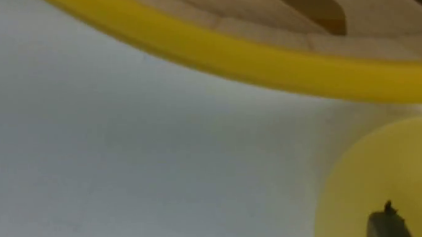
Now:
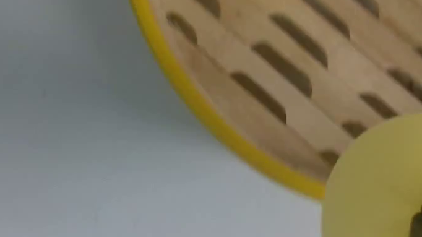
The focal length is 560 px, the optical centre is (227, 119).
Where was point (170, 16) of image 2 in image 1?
out of view
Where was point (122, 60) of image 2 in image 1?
out of view
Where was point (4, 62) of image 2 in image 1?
out of view
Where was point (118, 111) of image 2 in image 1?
out of view
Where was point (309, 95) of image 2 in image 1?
out of view
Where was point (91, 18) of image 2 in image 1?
out of view
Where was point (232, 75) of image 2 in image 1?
out of view
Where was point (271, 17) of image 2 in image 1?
out of view
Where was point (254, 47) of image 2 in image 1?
out of view
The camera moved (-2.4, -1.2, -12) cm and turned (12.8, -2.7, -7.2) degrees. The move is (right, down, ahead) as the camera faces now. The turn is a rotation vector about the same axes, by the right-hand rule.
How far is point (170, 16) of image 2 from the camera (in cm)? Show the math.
In image 1: out of view, so can't triangulate
Estimated depth ≈ 24.4 cm
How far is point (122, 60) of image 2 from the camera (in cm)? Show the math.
In image 1: out of view, so can't triangulate
Estimated depth ≈ 27.4 cm
